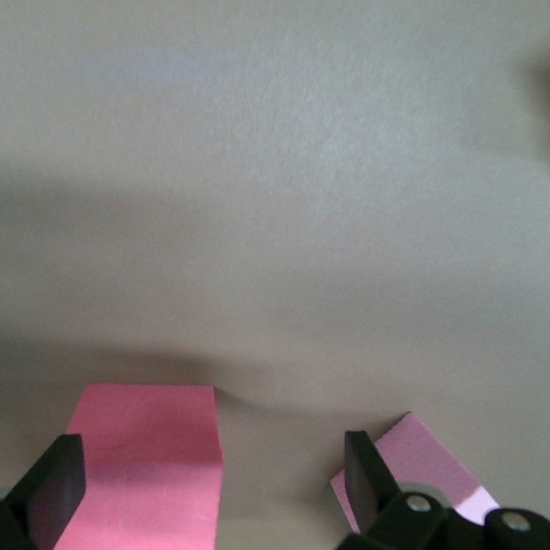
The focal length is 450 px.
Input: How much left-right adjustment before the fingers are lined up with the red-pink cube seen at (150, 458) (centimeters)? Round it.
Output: Left by 2 cm.
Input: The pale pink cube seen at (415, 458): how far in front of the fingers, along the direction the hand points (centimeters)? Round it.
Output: About 4 cm.
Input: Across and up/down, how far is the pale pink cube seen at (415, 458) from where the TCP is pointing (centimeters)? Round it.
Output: Right by 9 cm, down by 3 cm.
